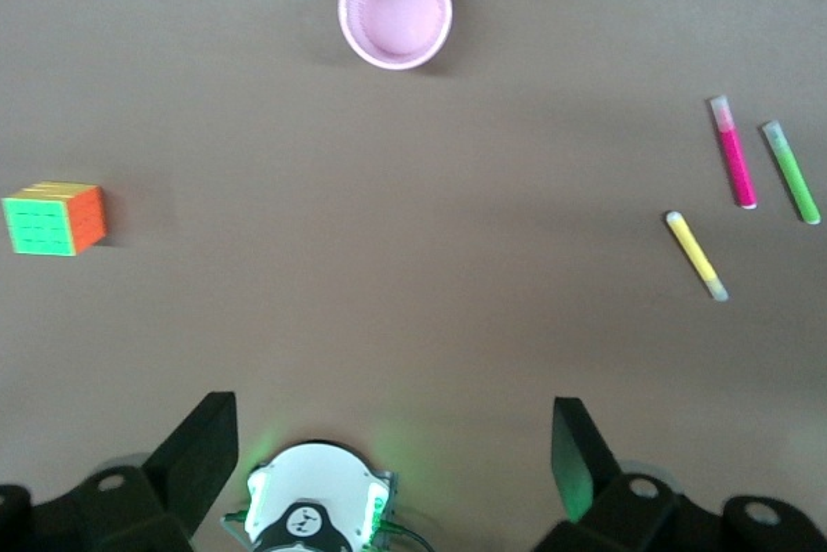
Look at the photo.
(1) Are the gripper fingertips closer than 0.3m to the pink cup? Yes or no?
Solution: no
